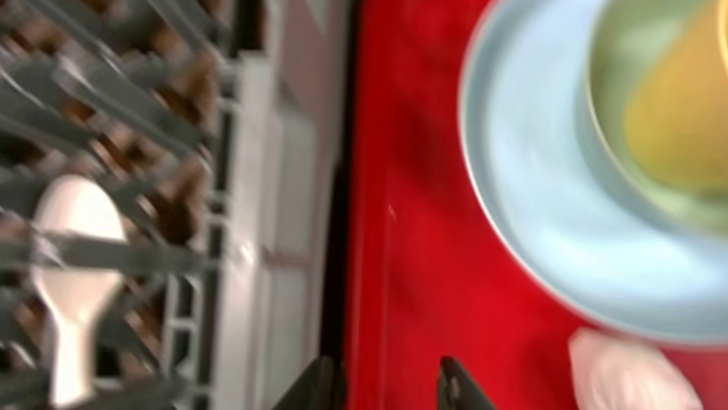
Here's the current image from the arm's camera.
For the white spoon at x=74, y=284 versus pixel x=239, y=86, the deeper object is the white spoon at x=74, y=284.
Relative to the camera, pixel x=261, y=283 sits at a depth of 13.7 centimetres.
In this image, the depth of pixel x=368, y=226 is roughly 22.0 centimetres.
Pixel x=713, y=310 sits 20.2 centimetres from the camera.
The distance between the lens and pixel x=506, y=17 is 22.5 centimetres.
